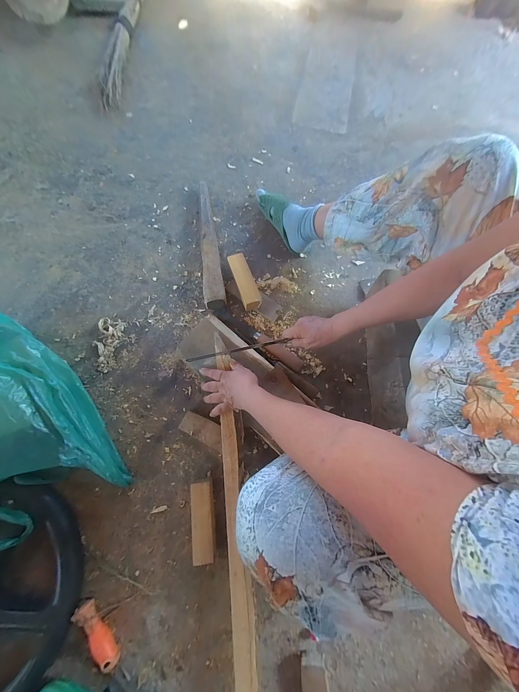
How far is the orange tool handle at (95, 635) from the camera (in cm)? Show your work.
Endpoints: (80, 604), (114, 668)
Physical size ≈ 12.7 cm
Size in pixels = √((114 - 80)² + (668 - 604)²) = 72 px
Focal length ≈ 240 px
Distance = focal length · physical size / size in pixels = 240 · 12.7 / 72 = 42.3 cm
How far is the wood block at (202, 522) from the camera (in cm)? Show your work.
Endpoints: (201, 481), (203, 566)
Physical size ≈ 16.3 cm
Size in pixels = √((203 - 201)² + (566 - 481)²) = 85 px
Distance = focal length · physical size / size in pixels = 240 · 16.3 / 85 = 46.0 cm
